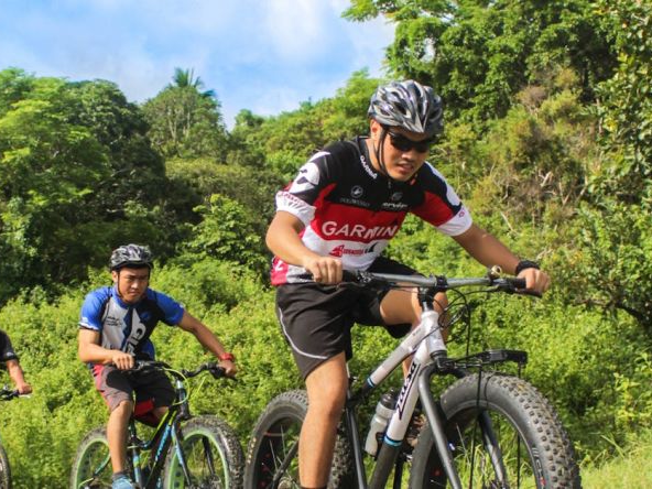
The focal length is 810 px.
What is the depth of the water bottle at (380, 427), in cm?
365.6
